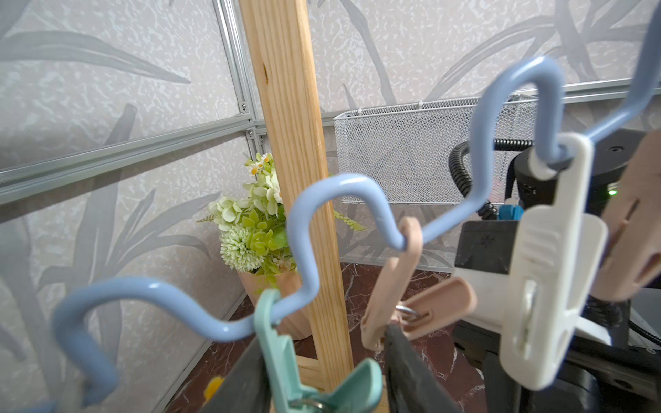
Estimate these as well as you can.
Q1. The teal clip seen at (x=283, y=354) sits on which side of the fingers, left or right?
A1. Left.

